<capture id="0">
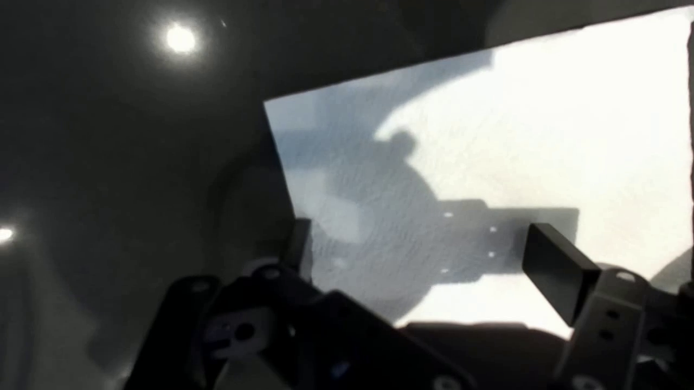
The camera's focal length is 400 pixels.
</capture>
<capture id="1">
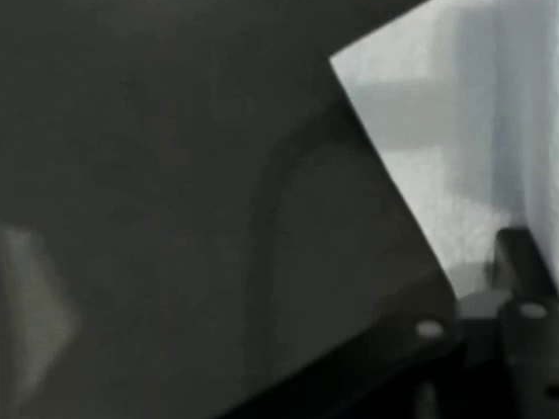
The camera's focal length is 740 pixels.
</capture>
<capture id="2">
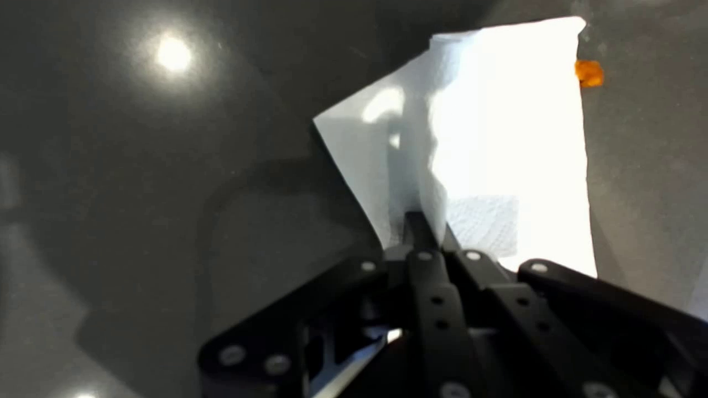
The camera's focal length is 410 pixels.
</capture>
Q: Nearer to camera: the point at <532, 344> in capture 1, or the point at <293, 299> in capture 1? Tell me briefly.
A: Closer: the point at <532, 344> in capture 1
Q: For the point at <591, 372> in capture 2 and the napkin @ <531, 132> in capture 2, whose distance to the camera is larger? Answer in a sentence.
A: It would be the napkin @ <531, 132> in capture 2.
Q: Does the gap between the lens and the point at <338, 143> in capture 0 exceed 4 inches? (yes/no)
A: yes
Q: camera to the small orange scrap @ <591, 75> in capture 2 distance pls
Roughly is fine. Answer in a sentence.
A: The small orange scrap @ <591, 75> in capture 2 sits about 7 inches away.
